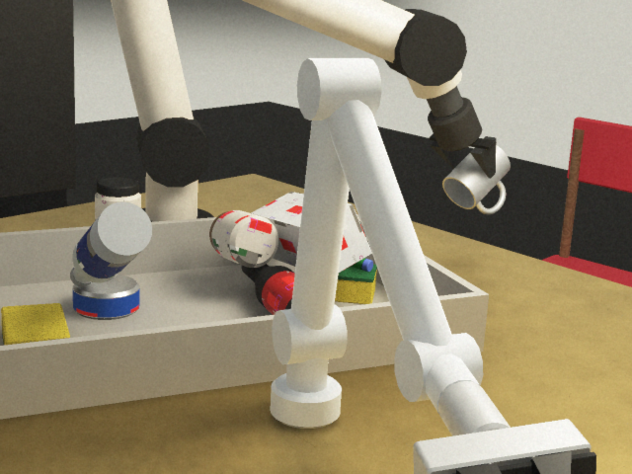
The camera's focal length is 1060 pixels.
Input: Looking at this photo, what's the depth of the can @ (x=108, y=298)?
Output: approximately 133 cm
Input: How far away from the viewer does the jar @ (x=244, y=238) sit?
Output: approximately 139 cm
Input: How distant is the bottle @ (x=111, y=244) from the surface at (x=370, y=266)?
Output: approximately 43 cm
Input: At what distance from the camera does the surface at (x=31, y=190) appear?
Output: approximately 156 cm
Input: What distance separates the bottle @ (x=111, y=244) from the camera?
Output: approximately 114 cm
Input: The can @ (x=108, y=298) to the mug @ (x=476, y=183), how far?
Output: approximately 68 cm
